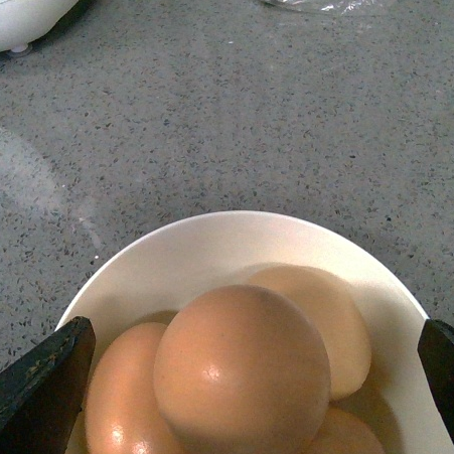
1. How far in the gripper's pointing direction does the white bowl near <197, 255> lie beyond the fingertips?
0.05 meters
2. Camera-to-egg near <242, 373> range?
0.08 meters
3. Is the tool tip left of the white bowl near <197, 255>?
no
